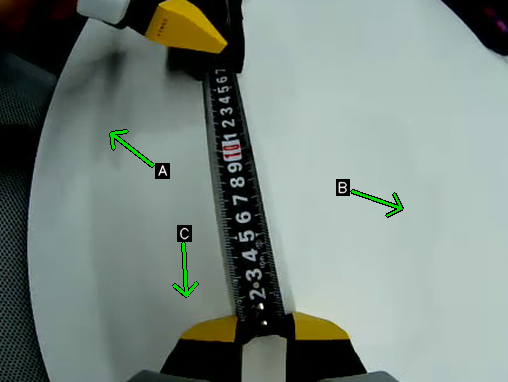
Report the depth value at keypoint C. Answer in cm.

13.0 cm

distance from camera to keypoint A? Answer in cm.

17.0 cm

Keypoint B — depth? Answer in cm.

13.6 cm

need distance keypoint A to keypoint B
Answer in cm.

21.4 cm

